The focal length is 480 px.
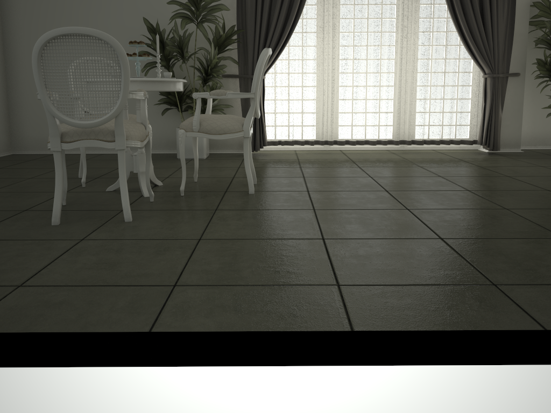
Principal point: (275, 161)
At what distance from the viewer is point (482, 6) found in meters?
5.58

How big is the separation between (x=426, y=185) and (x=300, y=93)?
2.48 m

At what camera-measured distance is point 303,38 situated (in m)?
5.70

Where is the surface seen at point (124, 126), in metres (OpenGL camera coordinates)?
(-0.89, 0.21, -2.79)

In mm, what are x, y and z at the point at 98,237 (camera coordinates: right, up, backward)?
(-892, -386, -2398)

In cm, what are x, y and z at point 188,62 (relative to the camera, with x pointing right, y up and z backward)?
(-107, 122, -583)

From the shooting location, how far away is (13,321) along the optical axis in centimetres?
151

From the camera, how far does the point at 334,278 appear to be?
1.85 m

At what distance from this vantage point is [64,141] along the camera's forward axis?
2.62 meters

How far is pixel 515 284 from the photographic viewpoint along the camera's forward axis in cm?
178

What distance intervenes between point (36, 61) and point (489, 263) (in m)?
2.38

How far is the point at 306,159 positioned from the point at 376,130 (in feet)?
3.56

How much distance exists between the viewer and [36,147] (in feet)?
19.6

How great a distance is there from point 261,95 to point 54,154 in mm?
3211

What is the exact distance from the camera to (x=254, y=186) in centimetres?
373

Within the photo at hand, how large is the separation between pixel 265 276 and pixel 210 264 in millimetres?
268

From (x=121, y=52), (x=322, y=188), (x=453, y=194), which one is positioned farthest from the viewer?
(x=322, y=188)

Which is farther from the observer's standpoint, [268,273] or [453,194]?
[453,194]

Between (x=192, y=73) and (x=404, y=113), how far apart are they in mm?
2675

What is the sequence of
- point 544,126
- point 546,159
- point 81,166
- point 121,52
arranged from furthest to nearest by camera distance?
point 544,126 > point 546,159 > point 81,166 > point 121,52

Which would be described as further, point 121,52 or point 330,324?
point 121,52

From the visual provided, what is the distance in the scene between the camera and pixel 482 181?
392cm

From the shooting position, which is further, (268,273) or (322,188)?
(322,188)
